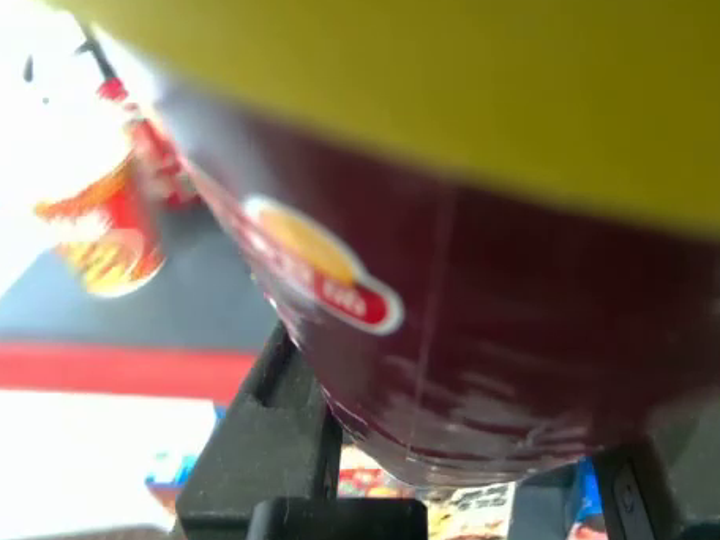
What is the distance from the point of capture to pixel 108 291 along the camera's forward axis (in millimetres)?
443

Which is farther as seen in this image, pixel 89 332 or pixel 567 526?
pixel 567 526

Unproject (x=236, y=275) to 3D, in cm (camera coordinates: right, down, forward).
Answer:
(-10.0, 0.5, 44.4)

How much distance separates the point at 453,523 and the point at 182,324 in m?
0.39

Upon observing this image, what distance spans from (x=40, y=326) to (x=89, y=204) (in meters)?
0.11

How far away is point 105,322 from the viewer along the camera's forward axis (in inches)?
16.68

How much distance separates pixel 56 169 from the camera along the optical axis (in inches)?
15.06

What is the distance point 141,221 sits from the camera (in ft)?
1.39

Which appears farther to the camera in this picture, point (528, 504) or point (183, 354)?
point (528, 504)

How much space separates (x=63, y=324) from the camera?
427mm

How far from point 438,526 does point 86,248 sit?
45.9cm

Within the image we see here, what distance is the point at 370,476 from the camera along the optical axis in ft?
2.08

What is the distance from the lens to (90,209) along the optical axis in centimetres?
38.8

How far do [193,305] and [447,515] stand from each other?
36.9 centimetres

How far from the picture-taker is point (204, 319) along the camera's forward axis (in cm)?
41.4

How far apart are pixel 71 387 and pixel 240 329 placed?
0.15m

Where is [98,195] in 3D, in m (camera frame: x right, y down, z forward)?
(-0.179, -0.052, 0.386)

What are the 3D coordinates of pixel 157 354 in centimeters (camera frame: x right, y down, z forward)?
(-14.7, 6.2, 40.0)

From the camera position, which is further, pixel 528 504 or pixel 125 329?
pixel 528 504

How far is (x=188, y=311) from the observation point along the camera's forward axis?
0.42 metres

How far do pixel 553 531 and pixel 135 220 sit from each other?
0.60m
